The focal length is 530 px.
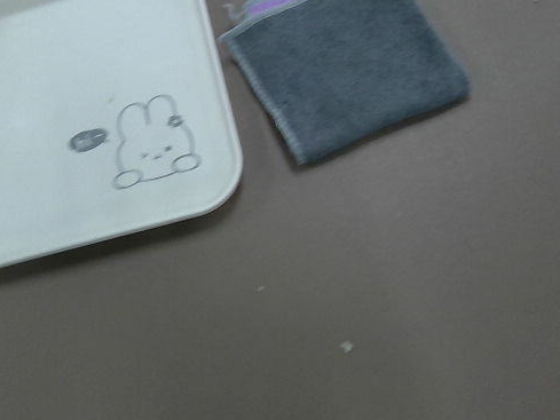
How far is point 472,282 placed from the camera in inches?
11.90

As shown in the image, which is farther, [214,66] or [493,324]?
[214,66]

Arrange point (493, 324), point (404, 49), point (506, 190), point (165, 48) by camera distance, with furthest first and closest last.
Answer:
point (165, 48) → point (404, 49) → point (506, 190) → point (493, 324)

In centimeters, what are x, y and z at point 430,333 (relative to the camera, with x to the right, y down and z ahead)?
(8.2, 6.8, 29.7)

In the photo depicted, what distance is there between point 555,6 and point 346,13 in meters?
0.136

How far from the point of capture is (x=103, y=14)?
0.395 m

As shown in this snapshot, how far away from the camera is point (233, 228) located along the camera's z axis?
331mm

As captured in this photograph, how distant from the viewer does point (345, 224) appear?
1.057ft

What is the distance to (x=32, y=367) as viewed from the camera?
1.051 ft

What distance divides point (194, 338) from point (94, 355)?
0.062m

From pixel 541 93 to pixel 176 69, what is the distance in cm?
24.0

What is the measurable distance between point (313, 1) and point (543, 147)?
6.95 inches

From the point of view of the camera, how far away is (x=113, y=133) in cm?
36.2

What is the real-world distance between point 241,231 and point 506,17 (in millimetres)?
224

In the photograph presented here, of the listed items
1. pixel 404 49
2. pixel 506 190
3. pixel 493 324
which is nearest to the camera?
pixel 493 324

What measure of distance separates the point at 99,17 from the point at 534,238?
1.108ft

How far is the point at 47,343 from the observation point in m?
0.324

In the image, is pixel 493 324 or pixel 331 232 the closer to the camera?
pixel 493 324

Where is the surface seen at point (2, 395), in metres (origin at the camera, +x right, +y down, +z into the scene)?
(-0.167, 0.112, 0.318)

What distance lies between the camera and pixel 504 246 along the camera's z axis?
0.306m

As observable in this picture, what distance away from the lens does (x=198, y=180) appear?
341 mm

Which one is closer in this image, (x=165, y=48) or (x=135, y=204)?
(x=135, y=204)

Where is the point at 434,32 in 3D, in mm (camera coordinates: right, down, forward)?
(100, -115, 341)
